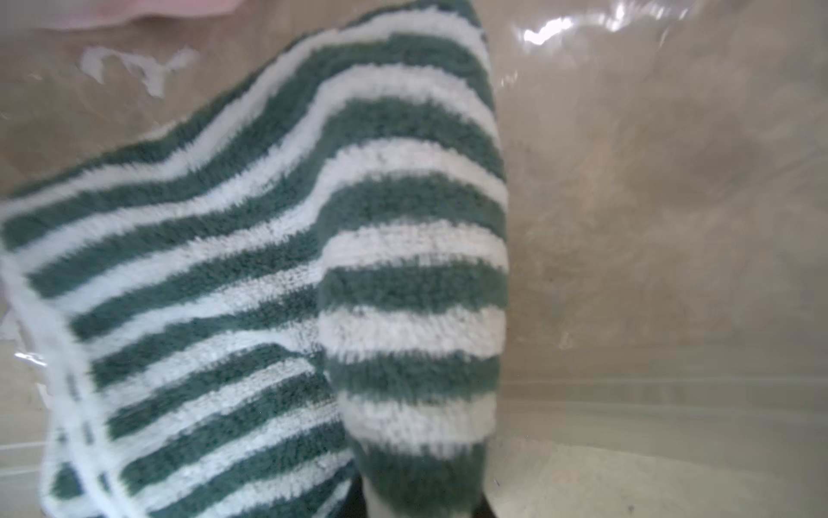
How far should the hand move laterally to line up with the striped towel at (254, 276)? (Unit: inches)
Maybe 2.2in left.

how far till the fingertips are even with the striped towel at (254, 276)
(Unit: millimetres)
About 24mm, forward only.

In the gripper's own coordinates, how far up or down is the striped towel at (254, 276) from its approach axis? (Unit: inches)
Move 1.5in up.

